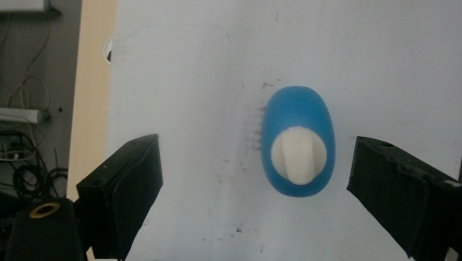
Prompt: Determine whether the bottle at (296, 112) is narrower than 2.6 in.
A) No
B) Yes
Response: B

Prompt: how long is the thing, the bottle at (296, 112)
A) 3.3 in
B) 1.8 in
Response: A

